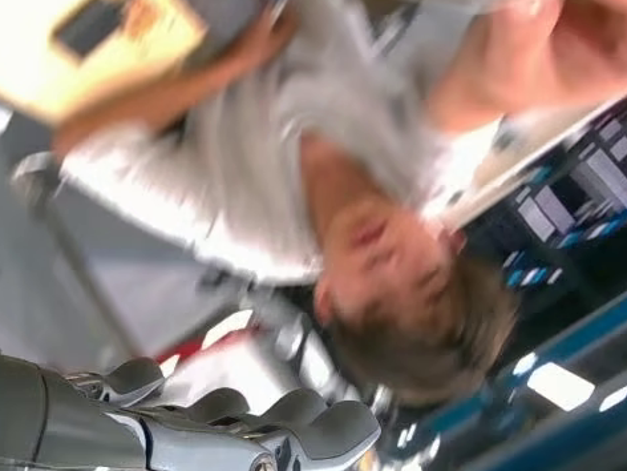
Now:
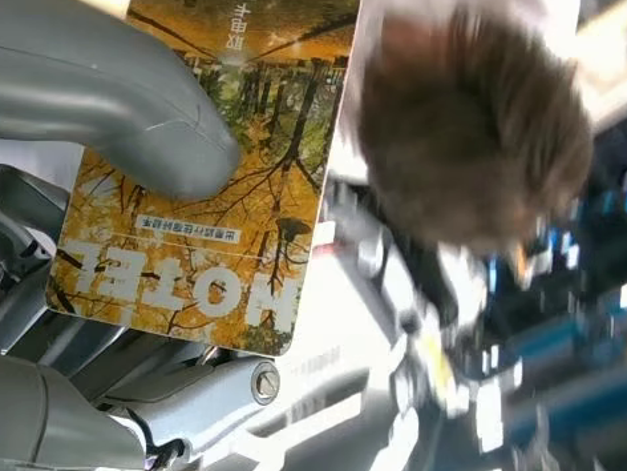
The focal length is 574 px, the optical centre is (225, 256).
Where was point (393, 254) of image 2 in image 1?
[312, 339]
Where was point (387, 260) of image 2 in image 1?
[305, 344]
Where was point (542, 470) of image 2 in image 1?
out of view
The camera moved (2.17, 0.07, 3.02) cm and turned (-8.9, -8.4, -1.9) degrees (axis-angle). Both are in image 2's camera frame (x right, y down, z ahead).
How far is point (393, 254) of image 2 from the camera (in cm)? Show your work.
In image 1: (312, 339)
Lens distortion: small
With the camera's turn undone = (312, 339) rotated by (8.9, 8.4, 1.9) degrees = (398, 255)
Shift in x = 398 - 393 = 5 px, too small to triangulate
Estimated depth ~ 187.1 cm
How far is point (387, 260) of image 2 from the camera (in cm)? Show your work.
In image 1: (305, 344)
Lens distortion: small
With the camera's turn undone = (305, 344) rotated by (8.9, 8.4, 1.9) degrees = (390, 259)
Shift in x = 390 - 387 = 3 px, too small to triangulate
Estimated depth ~ 187.5 cm
